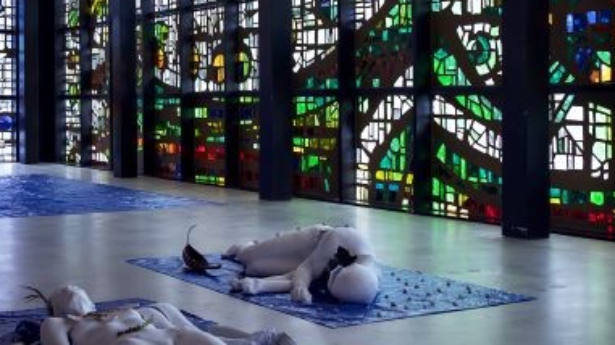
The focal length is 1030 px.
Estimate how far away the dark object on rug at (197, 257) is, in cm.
742.0
